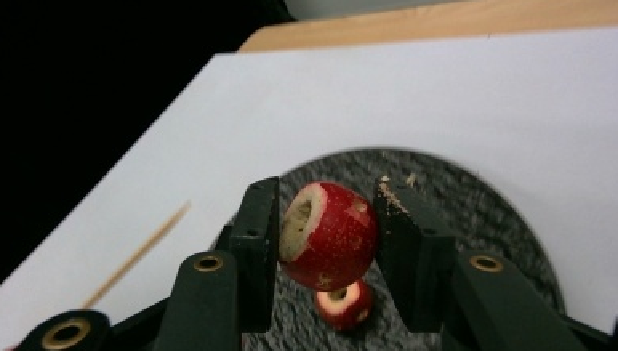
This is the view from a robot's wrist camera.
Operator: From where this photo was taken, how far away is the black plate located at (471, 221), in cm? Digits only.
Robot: 18.5
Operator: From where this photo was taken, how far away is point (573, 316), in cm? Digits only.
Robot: 15.9
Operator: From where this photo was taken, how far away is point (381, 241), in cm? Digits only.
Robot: 9.2
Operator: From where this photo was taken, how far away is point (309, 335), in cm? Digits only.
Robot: 19.8
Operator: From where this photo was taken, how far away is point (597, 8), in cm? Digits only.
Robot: 26.7
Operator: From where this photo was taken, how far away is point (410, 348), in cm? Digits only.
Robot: 17.1
